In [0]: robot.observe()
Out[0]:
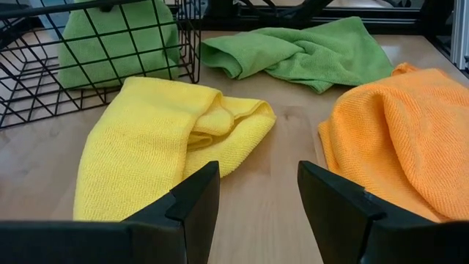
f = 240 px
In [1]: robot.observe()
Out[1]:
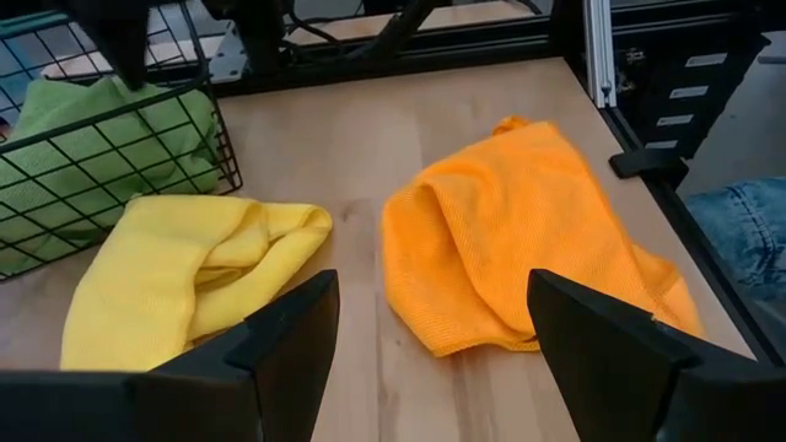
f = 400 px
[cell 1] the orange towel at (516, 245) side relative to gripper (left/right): right
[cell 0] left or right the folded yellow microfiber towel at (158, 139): left
